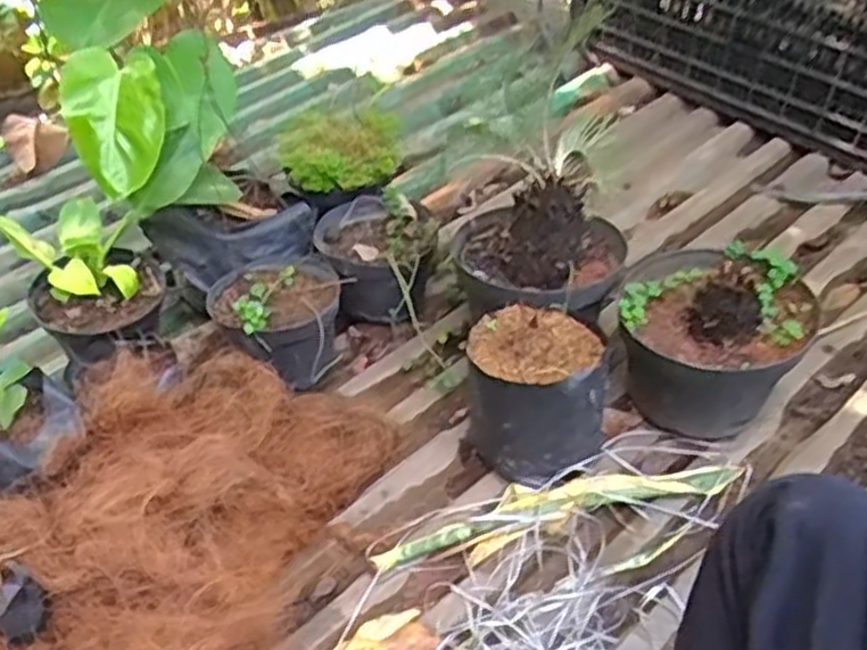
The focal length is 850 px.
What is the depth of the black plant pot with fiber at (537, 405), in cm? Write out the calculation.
Edges: (534, 307), (534, 486)
Real span ≈ 21.3 cm
Span in the image = 486 − 307 = 179 px
Distance = focal length × real span ÷ span in the image = 850 × 21.3 ÷ 179 = 101.1 cm
